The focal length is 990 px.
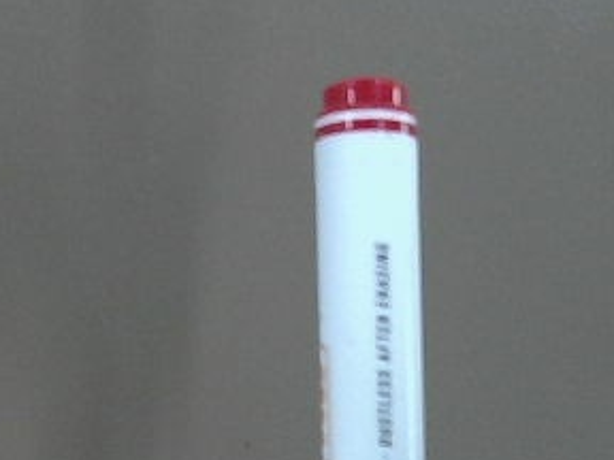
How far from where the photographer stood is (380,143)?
0.131 meters

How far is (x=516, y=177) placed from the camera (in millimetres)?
265

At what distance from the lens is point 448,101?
0.267 metres

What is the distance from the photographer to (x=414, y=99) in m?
0.267

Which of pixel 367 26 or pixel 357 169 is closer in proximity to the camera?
pixel 357 169

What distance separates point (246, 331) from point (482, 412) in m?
0.065

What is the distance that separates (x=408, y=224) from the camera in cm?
13.1

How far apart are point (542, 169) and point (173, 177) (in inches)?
3.85

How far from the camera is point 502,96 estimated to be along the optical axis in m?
0.268

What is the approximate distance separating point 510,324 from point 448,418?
0.030 meters

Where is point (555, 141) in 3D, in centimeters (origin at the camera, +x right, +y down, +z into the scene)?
(6.6, -2.4, 26.8)

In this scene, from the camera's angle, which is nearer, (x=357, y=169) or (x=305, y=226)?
(x=357, y=169)

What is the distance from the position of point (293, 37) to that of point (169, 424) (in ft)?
0.350

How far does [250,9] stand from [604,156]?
0.102 metres

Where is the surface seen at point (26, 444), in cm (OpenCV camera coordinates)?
(-7.1, 5.4, 24.6)

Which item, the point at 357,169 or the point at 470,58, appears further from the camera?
the point at 470,58

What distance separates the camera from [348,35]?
0.878 ft

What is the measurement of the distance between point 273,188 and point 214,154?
18 millimetres

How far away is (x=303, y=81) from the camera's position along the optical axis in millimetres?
265

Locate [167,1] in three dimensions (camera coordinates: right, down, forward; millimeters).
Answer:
(-37, -60, 265)

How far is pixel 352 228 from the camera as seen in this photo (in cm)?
13.0
